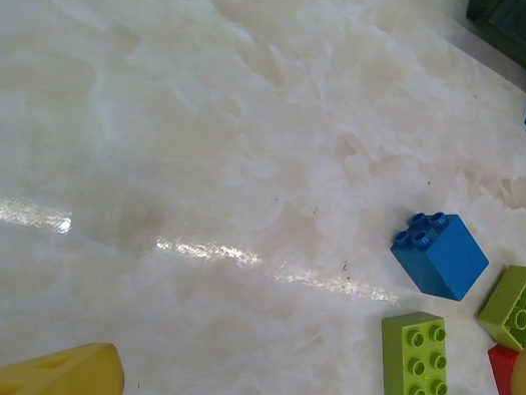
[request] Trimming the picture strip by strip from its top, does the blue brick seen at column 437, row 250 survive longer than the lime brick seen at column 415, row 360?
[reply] no
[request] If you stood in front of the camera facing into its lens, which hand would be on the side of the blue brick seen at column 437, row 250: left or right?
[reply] left
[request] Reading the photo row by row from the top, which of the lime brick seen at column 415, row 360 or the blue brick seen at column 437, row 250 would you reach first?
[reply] the blue brick
